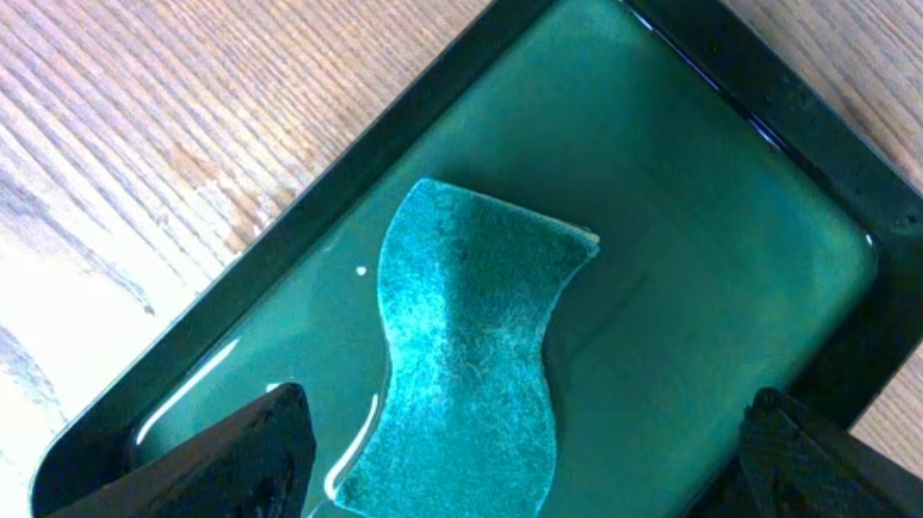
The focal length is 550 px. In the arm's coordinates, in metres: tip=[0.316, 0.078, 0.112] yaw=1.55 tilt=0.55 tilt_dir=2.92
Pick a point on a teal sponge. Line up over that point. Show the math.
Teal sponge: pixel (466, 338)
Spot straight below the gripper: (491, 339)
Offset right in the picture: about -0.008 m
Offset up in the picture: about 0.001 m
Picture right, in the arm's axes = (cos(yaw), sin(yaw)) = (cos(1.55), sin(1.55)) = (0.021, 1.000)
Picture up, in the arm's axes = (-sin(yaw), cos(yaw)) = (-1.000, 0.021)
Move = offset right * picture right + offset up * picture up = -0.008 * (0.021, 1.000) + 0.001 * (-1.000, 0.021) = (-0.001, -0.008) m
Target = tip + move = (0.316, 0.078) + (-0.001, -0.008) = (0.315, 0.070) m
Length of the move = sqrt((-0.001)^2 + (-0.008)^2) = 0.008 m
Lined up to begin with (within 0.02 m)? 0.008 < 0.02, so yes
